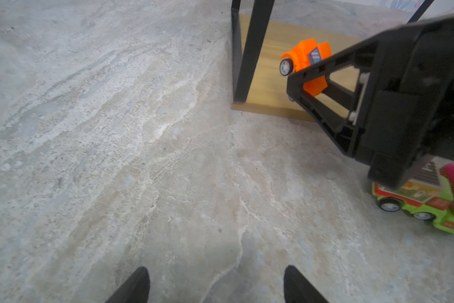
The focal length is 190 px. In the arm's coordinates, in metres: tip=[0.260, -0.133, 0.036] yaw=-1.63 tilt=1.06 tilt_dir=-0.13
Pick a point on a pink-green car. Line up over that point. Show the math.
Pink-green car: at (428, 206)
Where the gripper would land: (209, 281)
Gap right in the picture ≈ 0.160 m
Gap up in the picture ≈ 0.045 m
Picture right, in the arm's axes = (cos(yaw), sin(yaw)) = (cos(-1.63), sin(-1.63)) = (-0.059, -0.998)
Picture up, in the arm's axes = (-sin(yaw), cos(yaw)) = (0.998, -0.059)
Move = gap right × picture right + gap up × picture up = 0.160 × (-0.059, -0.998) + 0.045 × (0.998, -0.059) = (0.035, -0.162) m
Goal = tip + move = (0.260, -0.133) + (0.035, -0.162) = (0.295, -0.295) m
Length of the move = √(0.035² + (-0.162)²) = 0.166 m
Already lined up (within 0.02 m)? 0.166 ≥ 0.02, so no
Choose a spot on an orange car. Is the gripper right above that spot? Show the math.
Orange car: at (307, 56)
Where the gripper would land: (209, 281)
Gap right in the picture ≈ 0.073 m
Gap up in the picture ≈ 0.146 m
Picture right, in the arm's axes = (cos(yaw), sin(yaw)) = (cos(-1.63), sin(-1.63)) = (-0.059, -0.998)
Picture up, in the arm's axes = (-sin(yaw), cos(yaw)) = (0.998, -0.059)
Move = gap right × picture right + gap up × picture up = 0.073 × (-0.059, -0.998) + 0.146 × (0.998, -0.059) = (0.141, -0.081) m
Goal = tip + move = (0.260, -0.133) + (0.141, -0.081) = (0.401, -0.214) m
Length of the move = √(0.141² + (-0.081)²) = 0.163 m
Lined up (within 0.02 m)? 0.163 ≥ 0.02, so no
